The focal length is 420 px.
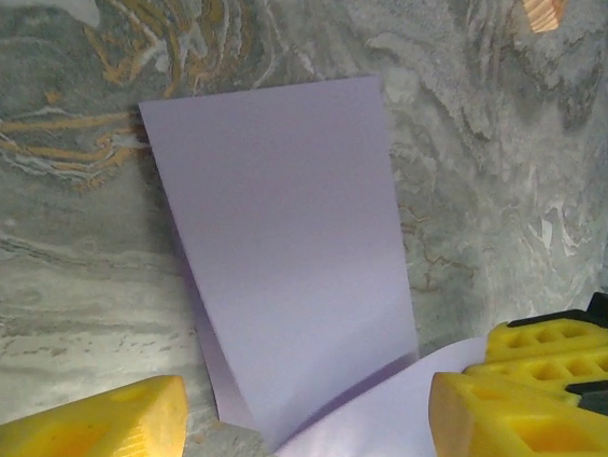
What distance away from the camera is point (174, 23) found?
0.108 metres

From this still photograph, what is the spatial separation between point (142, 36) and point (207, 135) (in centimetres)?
2.9

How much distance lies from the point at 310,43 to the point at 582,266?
1.424 ft

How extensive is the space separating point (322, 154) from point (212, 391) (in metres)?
0.088

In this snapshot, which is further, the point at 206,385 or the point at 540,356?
the point at 540,356

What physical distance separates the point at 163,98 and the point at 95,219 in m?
0.035

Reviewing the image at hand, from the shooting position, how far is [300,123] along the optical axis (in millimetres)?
143

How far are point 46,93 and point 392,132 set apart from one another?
0.423 ft

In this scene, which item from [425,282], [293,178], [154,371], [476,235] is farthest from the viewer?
[476,235]

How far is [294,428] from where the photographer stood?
15.1cm

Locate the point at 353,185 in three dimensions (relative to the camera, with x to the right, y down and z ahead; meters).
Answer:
(0.019, -0.017, 0.166)

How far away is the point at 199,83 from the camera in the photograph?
0.116 m

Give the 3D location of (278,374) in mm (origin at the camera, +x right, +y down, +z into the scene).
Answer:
(-9, 51, 147)

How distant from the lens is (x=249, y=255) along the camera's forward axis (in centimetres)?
13.5

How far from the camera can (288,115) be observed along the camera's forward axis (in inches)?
5.48

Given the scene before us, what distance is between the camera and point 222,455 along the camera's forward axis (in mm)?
138

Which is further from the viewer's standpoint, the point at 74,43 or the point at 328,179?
the point at 328,179

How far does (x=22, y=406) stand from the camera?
0.095m

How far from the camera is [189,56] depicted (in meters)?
0.113

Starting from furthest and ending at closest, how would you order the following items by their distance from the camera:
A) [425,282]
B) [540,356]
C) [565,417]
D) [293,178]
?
[425,282], [540,356], [293,178], [565,417]

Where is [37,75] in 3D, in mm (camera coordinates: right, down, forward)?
(-57, -32, 89)

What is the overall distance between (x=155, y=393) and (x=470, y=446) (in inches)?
2.26

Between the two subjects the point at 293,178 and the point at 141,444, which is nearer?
the point at 141,444
